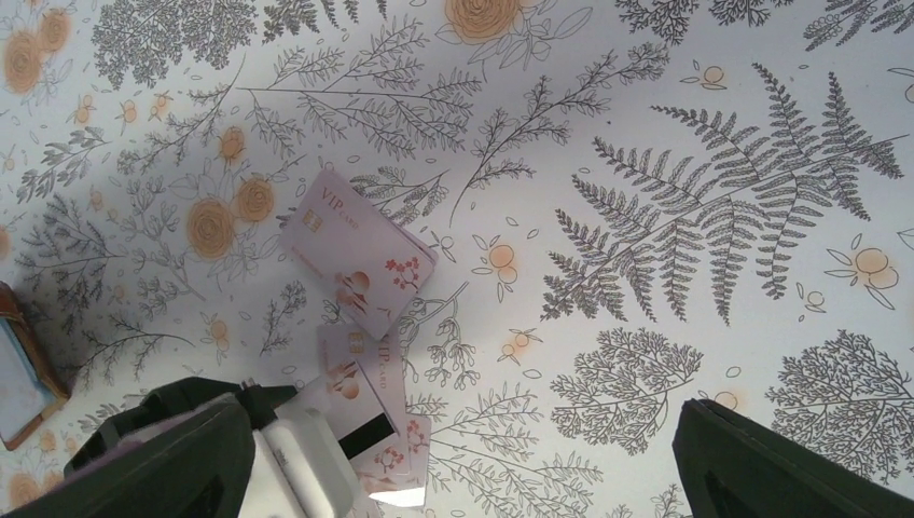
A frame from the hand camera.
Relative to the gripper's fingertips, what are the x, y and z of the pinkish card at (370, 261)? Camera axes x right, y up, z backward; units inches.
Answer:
(-2.0, 1.4, -6.4)
